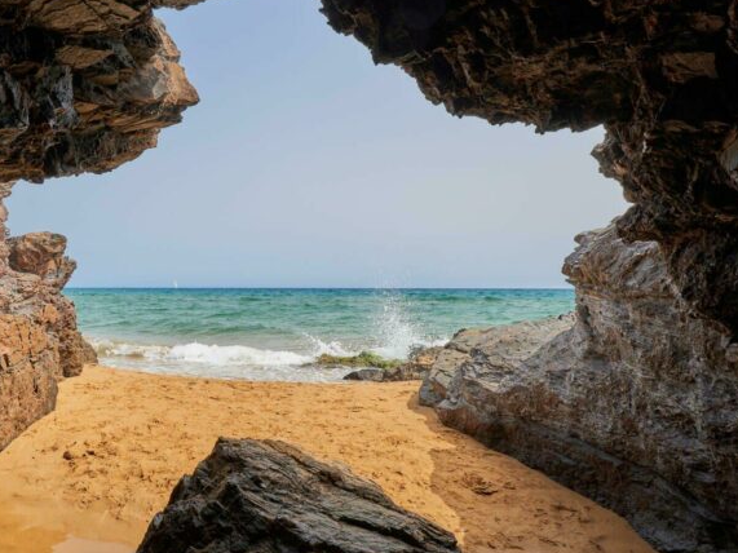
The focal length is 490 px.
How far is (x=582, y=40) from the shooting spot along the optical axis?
389 cm

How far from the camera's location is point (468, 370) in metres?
10.1

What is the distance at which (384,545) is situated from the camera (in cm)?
408

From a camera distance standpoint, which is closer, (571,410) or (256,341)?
(571,410)

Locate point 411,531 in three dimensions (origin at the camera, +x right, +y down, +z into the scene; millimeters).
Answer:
(278, 2148, 4421)

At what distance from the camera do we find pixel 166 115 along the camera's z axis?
506 centimetres

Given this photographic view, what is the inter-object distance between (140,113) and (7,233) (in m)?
7.83

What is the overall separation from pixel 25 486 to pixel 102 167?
4.90 meters

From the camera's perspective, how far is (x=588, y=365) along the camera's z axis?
8159mm

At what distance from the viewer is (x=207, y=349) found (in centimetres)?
2167

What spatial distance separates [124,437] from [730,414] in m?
8.42

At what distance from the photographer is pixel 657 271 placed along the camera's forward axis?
7417 mm

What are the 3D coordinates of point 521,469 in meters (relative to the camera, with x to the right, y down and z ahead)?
(2.13, 2.92, 8.31)

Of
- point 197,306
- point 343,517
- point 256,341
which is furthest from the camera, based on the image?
point 197,306

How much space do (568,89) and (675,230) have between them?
1.65m

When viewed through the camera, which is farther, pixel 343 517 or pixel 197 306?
pixel 197 306

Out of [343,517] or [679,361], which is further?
[679,361]

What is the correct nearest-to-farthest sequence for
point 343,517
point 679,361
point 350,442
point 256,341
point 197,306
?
point 343,517 < point 679,361 < point 350,442 < point 256,341 < point 197,306

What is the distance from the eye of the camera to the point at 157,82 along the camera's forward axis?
14.7ft

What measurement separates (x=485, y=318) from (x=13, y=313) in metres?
33.5

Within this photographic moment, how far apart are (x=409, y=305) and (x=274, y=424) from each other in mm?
37848

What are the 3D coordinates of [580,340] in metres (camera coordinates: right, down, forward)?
(3.10, 0.98, 8.69)

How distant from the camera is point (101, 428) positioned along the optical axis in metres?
8.36
